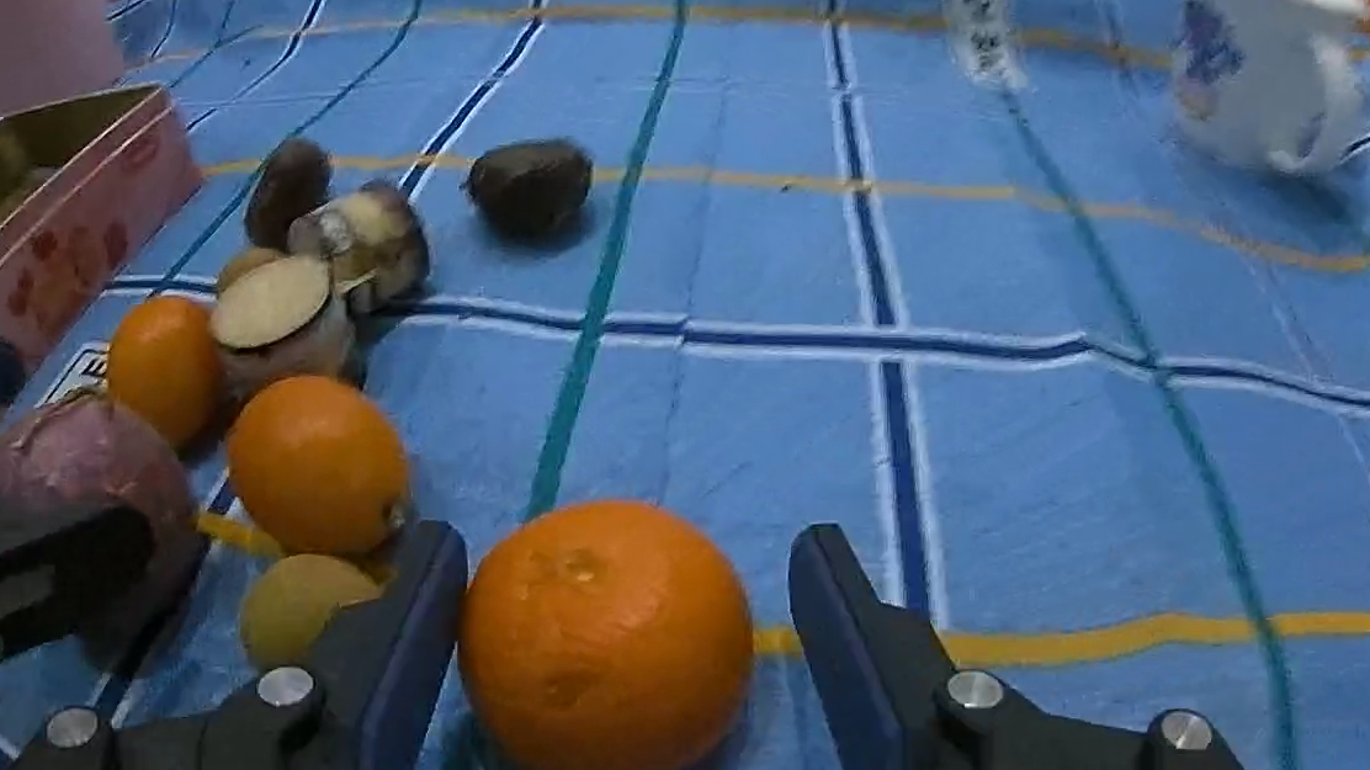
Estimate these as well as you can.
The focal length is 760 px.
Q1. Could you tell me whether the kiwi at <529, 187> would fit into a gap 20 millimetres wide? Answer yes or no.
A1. No

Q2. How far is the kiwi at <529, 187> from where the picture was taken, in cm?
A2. The kiwi at <529, 187> sits about 21.9 centimetres away.

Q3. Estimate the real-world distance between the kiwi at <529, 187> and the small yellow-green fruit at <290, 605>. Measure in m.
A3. 0.140 metres or so.

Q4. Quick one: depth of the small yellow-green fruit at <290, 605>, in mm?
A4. The camera is 118 millimetres from the small yellow-green fruit at <290, 605>.

